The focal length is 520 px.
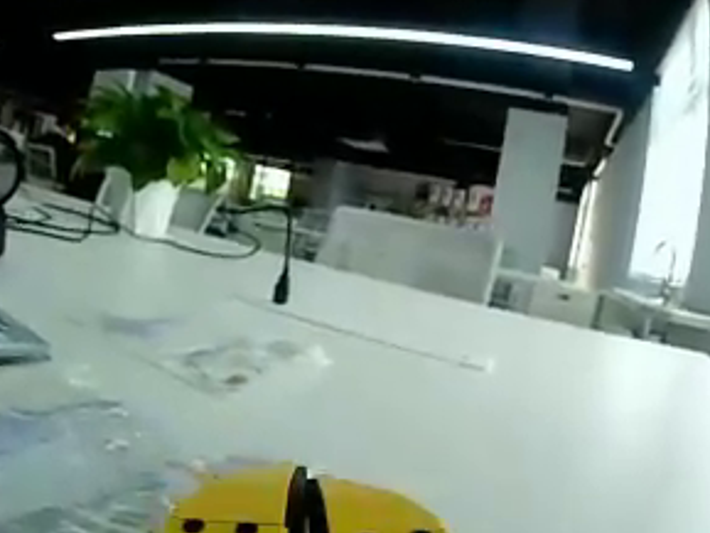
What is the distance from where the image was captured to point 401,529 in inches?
3.32

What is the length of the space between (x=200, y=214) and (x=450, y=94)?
3.694 metres

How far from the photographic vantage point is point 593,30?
11.079 feet

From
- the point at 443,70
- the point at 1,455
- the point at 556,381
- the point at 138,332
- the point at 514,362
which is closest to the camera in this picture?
the point at 1,455

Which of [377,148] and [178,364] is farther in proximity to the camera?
[377,148]

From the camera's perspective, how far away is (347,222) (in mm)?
1330

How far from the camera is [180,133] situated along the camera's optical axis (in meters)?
0.947

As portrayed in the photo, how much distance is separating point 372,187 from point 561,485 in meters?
4.813

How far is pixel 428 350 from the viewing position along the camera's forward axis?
1.792 feet

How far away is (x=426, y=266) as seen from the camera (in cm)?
122.1

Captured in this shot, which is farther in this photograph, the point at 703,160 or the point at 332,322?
the point at 703,160

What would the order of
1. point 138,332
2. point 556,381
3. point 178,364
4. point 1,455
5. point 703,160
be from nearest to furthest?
point 1,455, point 178,364, point 138,332, point 556,381, point 703,160

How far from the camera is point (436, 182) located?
500.1 cm

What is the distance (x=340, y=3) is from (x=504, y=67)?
65.97 inches

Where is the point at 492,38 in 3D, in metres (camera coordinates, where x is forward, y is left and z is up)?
(3.696, -1.096, 1.758)

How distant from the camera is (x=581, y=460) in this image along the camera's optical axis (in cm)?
28.1

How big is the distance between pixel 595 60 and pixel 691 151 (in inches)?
57.52

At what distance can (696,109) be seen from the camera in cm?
248.9

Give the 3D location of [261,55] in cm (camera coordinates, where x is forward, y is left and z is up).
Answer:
(462.6, 88.0, 200.6)

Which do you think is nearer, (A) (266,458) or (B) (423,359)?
(A) (266,458)

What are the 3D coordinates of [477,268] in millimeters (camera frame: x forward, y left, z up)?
(1184, -283, -8)

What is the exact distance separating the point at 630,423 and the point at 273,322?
1.137 feet

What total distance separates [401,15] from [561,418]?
410.9 centimetres
